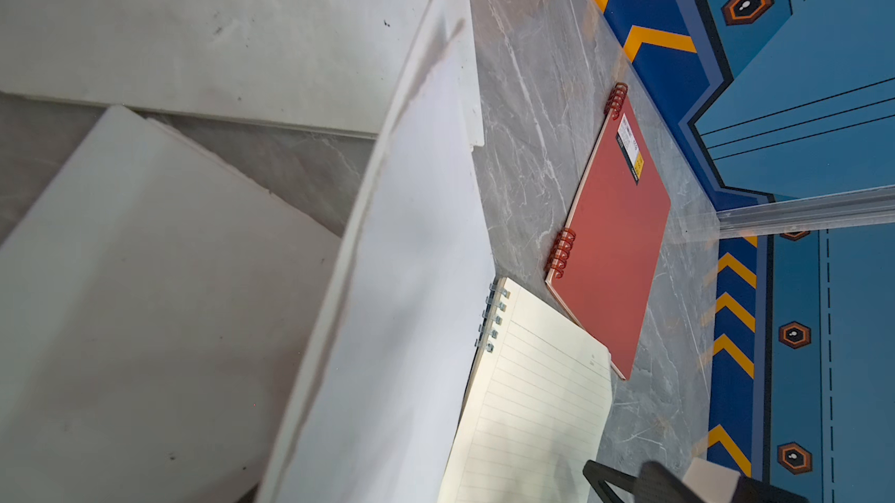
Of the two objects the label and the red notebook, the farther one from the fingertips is the label.
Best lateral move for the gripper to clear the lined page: left.
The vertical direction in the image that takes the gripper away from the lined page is up.
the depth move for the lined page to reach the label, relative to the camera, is farther
